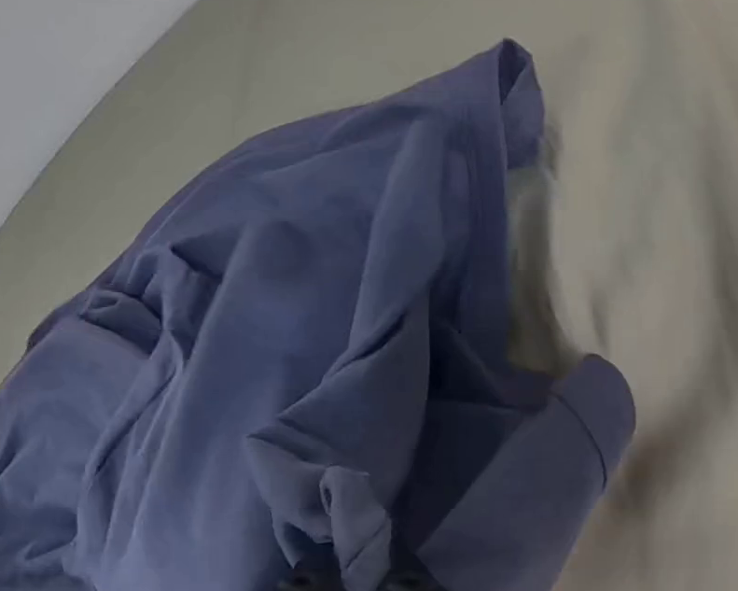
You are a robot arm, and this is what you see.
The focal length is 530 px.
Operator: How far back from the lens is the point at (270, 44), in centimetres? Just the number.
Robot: 43.1
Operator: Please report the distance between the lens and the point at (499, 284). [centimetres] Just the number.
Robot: 18.3
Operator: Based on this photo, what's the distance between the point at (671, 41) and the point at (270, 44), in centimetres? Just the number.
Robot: 33.8
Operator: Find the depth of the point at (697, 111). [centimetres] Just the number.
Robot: 17.7
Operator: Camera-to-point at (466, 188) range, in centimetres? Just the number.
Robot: 19.3
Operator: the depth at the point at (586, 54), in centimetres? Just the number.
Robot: 22.2
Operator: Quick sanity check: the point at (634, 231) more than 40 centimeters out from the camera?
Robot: No.
